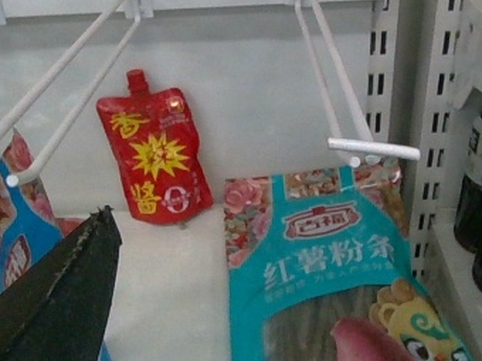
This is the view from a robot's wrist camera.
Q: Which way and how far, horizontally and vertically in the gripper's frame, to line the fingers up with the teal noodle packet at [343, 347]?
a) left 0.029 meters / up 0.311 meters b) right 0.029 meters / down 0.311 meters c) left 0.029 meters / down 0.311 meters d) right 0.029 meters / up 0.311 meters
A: b)
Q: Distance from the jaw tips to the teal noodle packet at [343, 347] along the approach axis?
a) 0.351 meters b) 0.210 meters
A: b)
